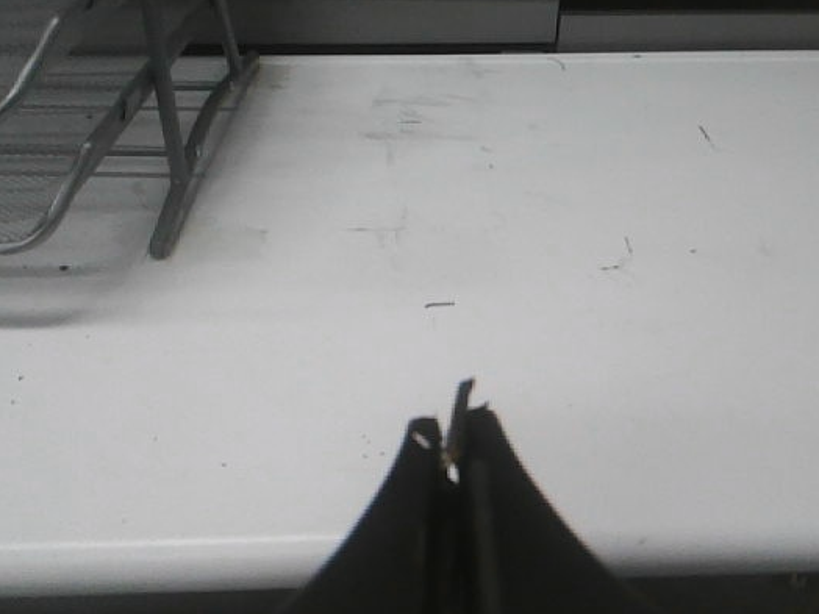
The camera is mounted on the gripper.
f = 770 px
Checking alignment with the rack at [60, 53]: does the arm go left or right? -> Left
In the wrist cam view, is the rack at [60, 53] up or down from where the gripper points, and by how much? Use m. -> 0.037 metres up
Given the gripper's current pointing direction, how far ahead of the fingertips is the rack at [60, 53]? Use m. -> 0.257 metres
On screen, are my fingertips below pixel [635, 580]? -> No
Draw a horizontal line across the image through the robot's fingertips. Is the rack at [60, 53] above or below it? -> Above
